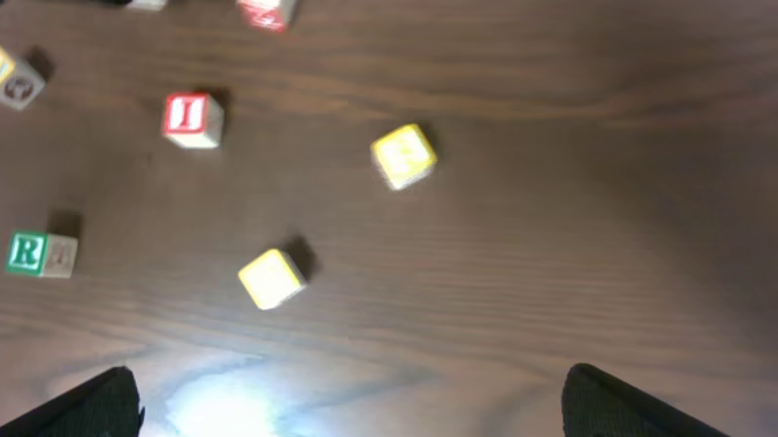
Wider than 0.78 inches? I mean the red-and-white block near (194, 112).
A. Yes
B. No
A.

